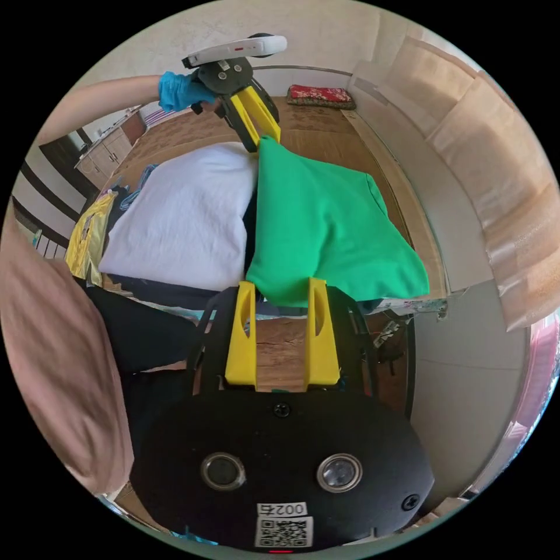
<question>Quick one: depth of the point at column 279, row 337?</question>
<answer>~1.017 meters</answer>
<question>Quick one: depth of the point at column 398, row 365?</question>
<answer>~0.971 meters</answer>
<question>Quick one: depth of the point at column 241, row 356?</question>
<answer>~0.068 meters</answer>
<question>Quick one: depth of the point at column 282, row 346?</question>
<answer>~1.002 meters</answer>
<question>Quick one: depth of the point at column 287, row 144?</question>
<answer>~0.664 meters</answer>
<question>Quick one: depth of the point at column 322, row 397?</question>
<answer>~0.048 meters</answer>
